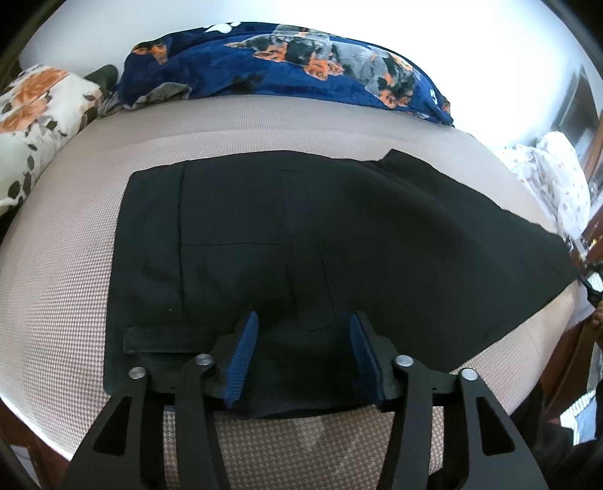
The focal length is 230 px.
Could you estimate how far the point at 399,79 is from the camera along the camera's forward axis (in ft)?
1.252

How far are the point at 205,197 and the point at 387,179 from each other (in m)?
0.162

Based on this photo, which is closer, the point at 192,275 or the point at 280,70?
the point at 192,275

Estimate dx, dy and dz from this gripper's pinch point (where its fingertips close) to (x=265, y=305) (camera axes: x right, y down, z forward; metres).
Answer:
(-0.019, -0.008, -0.008)

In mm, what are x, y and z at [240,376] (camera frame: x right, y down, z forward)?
(-23, 45, 76)

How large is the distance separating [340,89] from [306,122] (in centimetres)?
17.6

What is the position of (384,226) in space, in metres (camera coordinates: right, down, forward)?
(0.063, -0.022, 0.168)

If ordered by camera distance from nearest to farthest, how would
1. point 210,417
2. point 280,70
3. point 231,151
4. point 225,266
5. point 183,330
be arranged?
1. point 210,417
2. point 183,330
3. point 225,266
4. point 231,151
5. point 280,70

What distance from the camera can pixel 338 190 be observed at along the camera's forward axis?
0.175 m

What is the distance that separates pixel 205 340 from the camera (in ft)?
0.342

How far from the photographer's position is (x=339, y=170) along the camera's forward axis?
0.615 ft

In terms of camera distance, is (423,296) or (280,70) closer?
(423,296)

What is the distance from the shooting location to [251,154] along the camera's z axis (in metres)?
0.177

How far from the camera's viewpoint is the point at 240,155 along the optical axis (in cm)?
17.4

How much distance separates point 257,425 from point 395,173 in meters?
0.257

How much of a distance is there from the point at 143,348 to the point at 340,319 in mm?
110

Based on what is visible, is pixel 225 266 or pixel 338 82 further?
pixel 338 82

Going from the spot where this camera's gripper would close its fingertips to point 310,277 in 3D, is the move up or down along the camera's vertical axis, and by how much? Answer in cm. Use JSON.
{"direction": "up", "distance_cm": 2.2}

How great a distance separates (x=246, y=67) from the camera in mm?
321

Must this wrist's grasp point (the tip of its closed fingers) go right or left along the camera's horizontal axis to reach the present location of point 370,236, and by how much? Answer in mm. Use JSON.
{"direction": "right", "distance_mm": 49}

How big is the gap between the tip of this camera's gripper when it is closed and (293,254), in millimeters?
37

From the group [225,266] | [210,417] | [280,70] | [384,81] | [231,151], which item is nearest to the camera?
[210,417]

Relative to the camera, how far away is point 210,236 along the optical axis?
132 mm

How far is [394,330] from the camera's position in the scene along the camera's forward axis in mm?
129

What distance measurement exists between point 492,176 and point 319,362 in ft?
1.899

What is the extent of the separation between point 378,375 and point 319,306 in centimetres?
6.4

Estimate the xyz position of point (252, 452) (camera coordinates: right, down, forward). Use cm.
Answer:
(-2.6, 10.4, 8.9)
